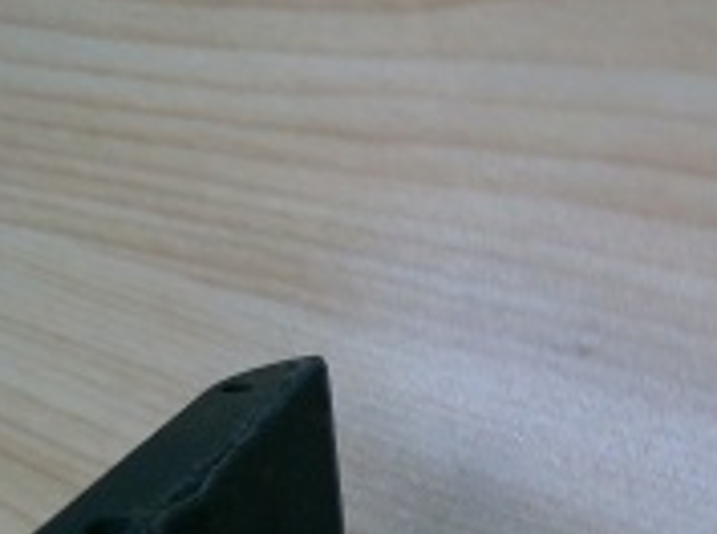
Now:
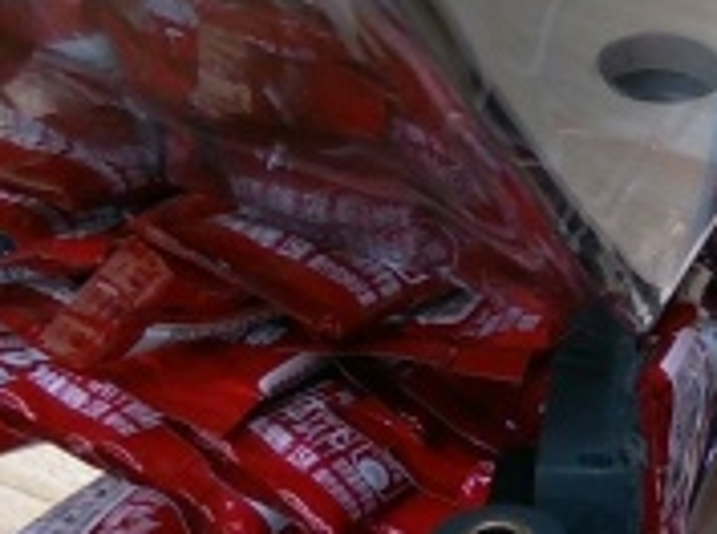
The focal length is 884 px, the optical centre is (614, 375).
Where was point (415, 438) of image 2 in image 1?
out of view
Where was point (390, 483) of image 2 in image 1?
out of view
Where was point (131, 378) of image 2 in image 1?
out of view
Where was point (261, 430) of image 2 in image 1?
out of view
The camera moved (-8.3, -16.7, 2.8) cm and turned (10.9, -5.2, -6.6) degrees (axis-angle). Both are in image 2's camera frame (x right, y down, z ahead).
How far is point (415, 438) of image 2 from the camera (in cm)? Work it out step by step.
Match in image 1: out of view, so can't triangulate
Depth by eye ≈ 11.8 cm
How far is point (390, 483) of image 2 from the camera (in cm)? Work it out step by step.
Match in image 1: out of view, so can't triangulate
Depth by eye ≈ 11.9 cm
